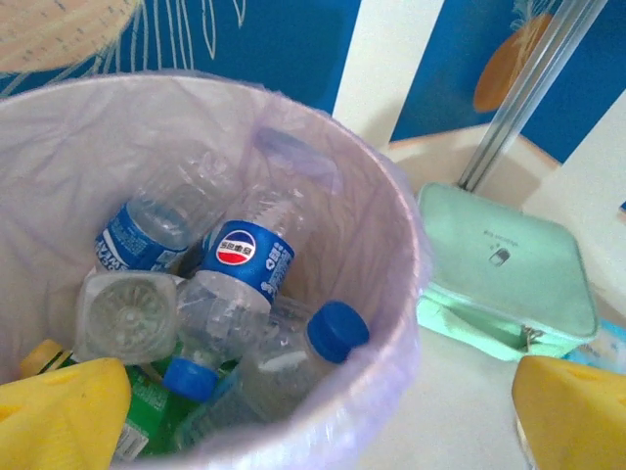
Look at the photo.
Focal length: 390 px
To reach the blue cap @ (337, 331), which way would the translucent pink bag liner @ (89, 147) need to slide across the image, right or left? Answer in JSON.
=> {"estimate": "right"}
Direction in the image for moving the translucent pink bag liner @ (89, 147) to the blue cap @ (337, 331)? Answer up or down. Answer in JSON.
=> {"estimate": "down"}
